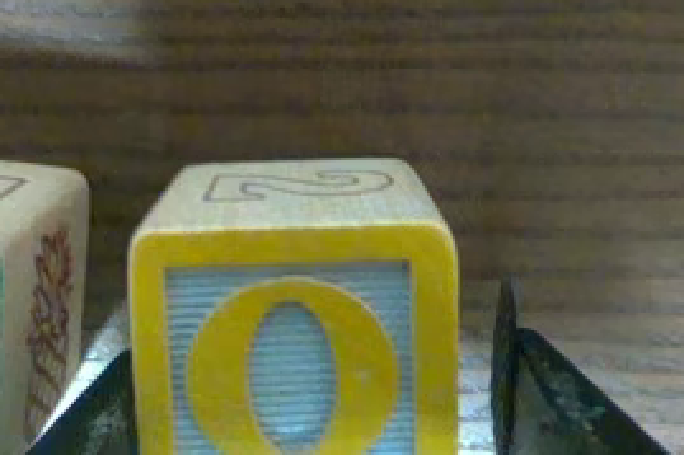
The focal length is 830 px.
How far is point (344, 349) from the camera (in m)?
0.08
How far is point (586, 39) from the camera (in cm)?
10.2
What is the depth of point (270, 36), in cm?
10.2
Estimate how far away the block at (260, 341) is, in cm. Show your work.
True size ~ 3.0 cm
Endpoints: (133, 341), (456, 341)
Apparent size = 456 - 133 = 323 px
Depth = focal length * true size / apparent size = 830 * 3.0 / 323 = 7.7 cm
